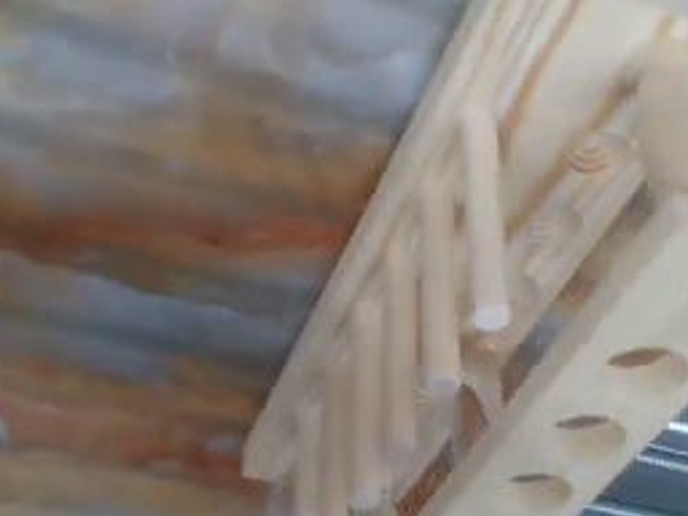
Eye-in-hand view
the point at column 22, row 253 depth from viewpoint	371 millimeters
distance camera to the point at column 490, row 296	268 millimeters
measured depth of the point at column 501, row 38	292 millimeters
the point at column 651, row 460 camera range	462 millimeters
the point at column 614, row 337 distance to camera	263 millimeters
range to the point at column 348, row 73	317 millimeters
